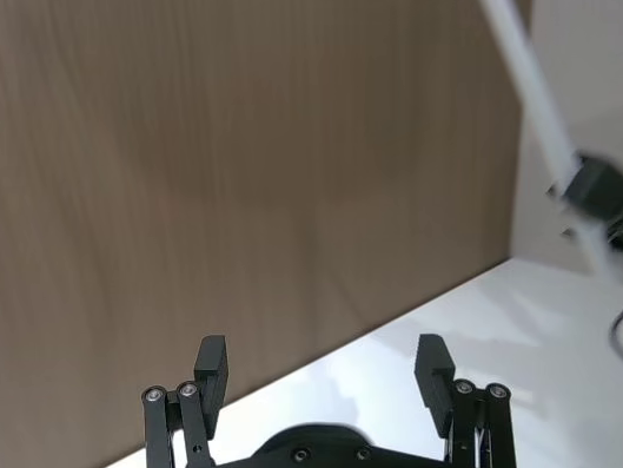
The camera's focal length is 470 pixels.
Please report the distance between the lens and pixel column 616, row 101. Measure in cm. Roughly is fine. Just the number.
65

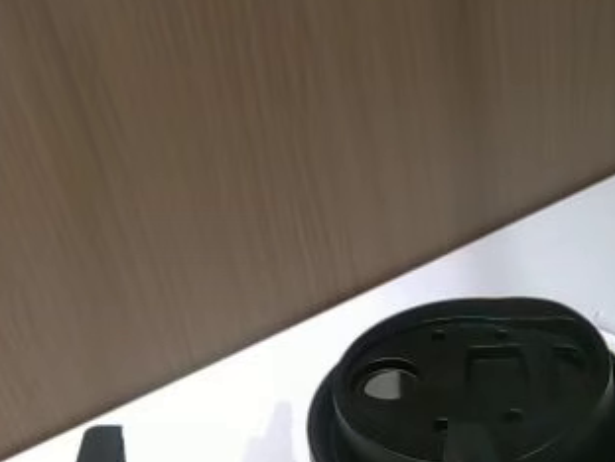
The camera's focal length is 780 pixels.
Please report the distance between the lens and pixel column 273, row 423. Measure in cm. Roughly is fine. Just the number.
37

